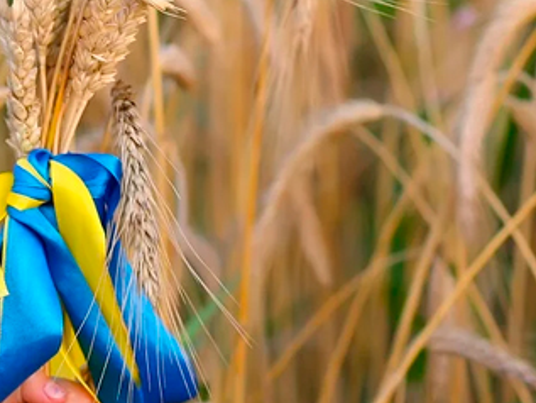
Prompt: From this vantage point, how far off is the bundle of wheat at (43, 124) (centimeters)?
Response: 82.5 cm

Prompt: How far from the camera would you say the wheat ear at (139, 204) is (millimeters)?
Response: 788 mm

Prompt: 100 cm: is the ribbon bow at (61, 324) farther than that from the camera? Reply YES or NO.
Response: NO

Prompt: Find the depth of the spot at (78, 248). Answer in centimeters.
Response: 85.4 cm

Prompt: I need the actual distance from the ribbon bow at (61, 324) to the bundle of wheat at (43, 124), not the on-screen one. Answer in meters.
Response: 0.086 m

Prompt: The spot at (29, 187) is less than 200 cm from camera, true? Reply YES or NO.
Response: YES

